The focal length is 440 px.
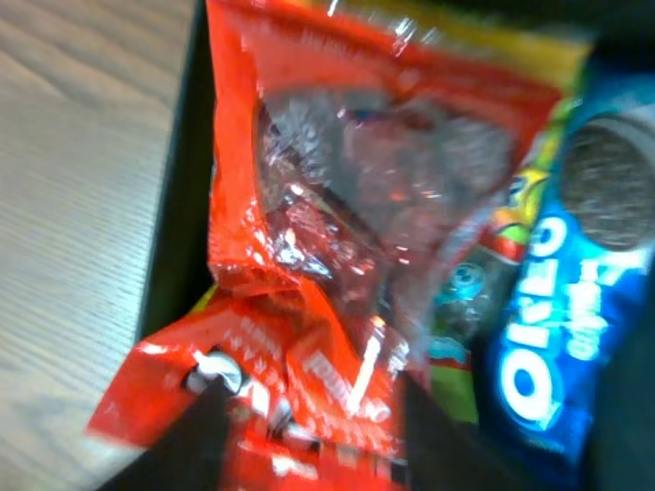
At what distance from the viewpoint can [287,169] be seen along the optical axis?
0.397ft

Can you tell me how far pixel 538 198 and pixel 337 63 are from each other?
0.112 metres

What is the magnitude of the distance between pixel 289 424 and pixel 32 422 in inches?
10.28

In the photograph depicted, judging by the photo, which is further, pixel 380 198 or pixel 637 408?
pixel 637 408

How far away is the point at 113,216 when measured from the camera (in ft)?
0.792

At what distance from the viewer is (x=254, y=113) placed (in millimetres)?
119

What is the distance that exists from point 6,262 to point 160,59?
161 millimetres

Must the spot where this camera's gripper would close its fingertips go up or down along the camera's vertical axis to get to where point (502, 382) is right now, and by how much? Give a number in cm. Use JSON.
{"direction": "down", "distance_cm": 2.5}

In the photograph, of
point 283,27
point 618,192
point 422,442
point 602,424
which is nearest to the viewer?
point 422,442

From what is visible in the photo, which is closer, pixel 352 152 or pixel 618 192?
pixel 352 152

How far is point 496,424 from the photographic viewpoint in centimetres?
20.1

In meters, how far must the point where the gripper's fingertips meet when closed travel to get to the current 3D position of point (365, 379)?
0.038

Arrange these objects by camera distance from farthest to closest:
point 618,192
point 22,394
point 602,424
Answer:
point 22,394 > point 602,424 > point 618,192

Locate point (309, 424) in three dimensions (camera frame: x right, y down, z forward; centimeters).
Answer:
(-0.6, 5.4, 13.3)

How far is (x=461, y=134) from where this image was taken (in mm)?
123

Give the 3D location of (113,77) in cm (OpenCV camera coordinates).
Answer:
(-10.9, -8.6, 21.9)

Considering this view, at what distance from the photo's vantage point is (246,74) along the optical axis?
0.384ft

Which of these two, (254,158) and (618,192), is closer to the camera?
(254,158)

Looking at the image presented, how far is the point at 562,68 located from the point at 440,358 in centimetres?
13.0

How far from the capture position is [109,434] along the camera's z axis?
118mm

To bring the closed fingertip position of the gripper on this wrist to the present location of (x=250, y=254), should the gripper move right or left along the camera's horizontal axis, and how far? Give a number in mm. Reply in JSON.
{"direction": "left", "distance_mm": 18}

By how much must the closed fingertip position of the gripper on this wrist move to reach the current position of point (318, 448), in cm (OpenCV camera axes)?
(0.2, 3.1, 4.7)

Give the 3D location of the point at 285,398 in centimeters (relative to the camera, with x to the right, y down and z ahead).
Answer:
(-1.2, 4.5, 12.9)

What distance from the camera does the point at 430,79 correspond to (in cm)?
12.0

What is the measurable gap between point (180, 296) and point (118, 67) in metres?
0.126

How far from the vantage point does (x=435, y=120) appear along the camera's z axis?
122mm

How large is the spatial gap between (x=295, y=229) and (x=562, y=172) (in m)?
0.108
